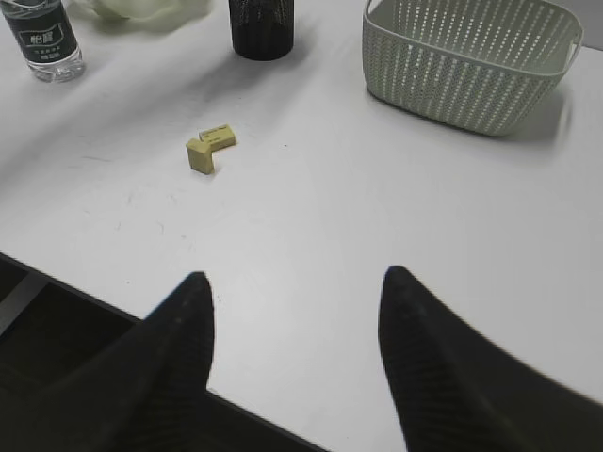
If the gripper visits the yellow eraser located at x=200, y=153 and then comes home, is the homeward part of the trip rightward as seen from the wrist camera? -> yes
If you guide a person facing the camera toward the yellow eraser by clock directions, with 12 straight ahead, is it closer to 3 o'clock or 9 o'clock? -> 3 o'clock
